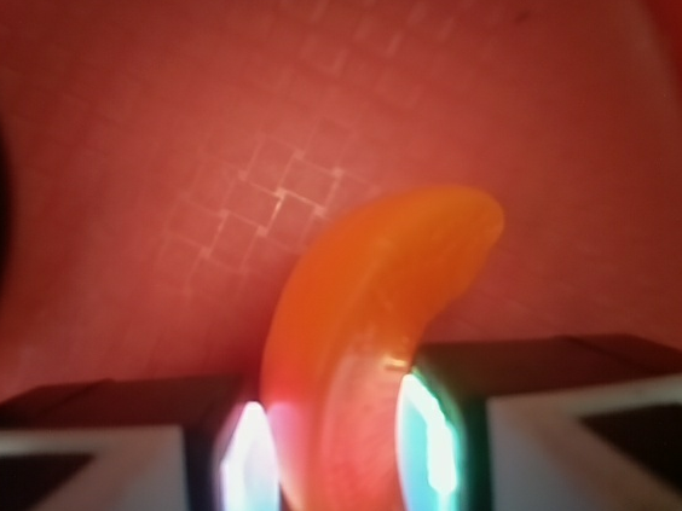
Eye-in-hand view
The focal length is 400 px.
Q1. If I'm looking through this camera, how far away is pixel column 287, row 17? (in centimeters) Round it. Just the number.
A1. 8

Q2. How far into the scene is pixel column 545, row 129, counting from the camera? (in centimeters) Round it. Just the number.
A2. 8

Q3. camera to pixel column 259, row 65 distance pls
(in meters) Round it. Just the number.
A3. 0.08

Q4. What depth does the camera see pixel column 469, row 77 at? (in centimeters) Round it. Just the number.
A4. 8

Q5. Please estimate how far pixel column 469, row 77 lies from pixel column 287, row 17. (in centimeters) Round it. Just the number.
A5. 4

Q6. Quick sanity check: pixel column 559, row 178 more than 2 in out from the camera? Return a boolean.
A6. True

